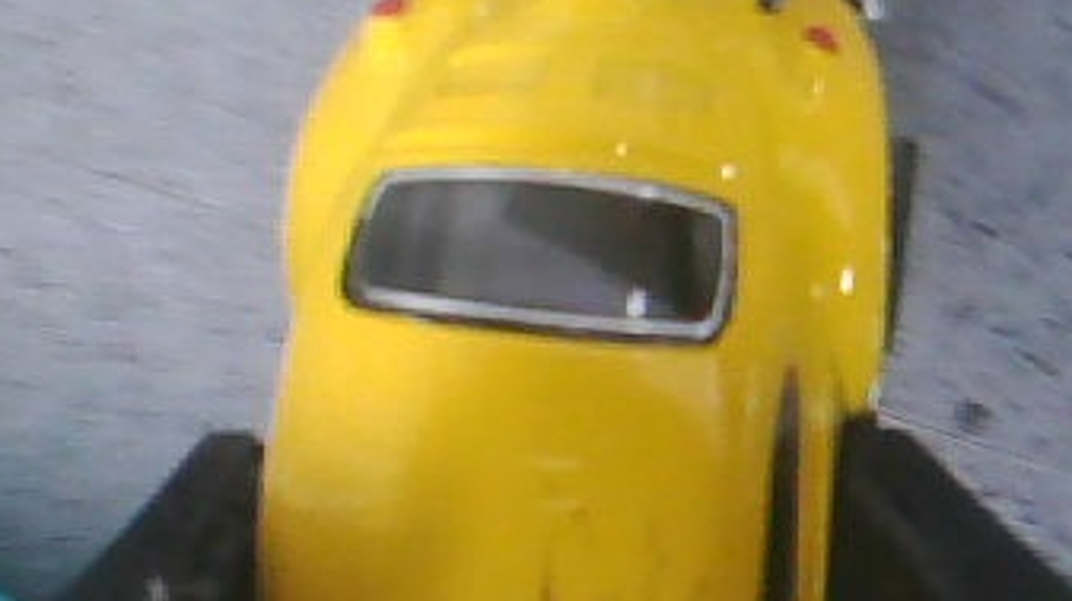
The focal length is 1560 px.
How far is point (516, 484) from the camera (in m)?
0.097
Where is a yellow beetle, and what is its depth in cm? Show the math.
Pixel: (590, 179)
Edge pixels: (271, 437), (832, 481)
Size in the image = sqrt((832 - 271)^2 + (481 - 437)^2) = 563 px
Physical size: about 3.8 cm
Depth = focal length * physical size / size in the image = 1560 * 3.8 / 563 = 10.5 cm
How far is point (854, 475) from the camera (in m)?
0.112
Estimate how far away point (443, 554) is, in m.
0.096
